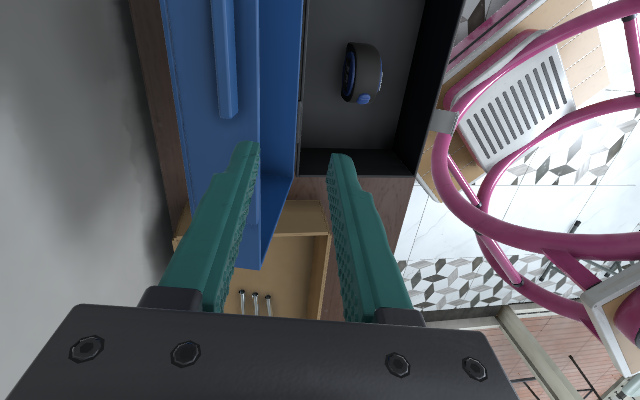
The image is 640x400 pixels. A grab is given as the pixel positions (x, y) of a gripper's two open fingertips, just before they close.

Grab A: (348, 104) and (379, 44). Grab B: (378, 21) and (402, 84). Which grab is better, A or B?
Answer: A

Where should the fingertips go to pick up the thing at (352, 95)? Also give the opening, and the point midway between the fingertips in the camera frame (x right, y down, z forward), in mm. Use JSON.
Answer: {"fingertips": [[351, 38], [369, 107]], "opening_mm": 90, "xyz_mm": [53, -162, 414]}

